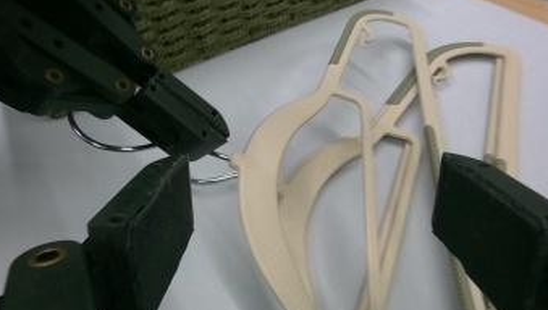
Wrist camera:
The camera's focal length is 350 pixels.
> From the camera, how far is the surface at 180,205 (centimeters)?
9.1 centimeters.
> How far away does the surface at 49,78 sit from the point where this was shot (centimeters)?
11.4 centimeters.
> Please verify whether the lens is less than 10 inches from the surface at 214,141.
Yes.
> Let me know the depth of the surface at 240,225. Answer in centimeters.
20.7 centimeters.
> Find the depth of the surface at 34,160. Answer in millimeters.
249 millimeters.
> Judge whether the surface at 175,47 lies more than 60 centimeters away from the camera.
No.
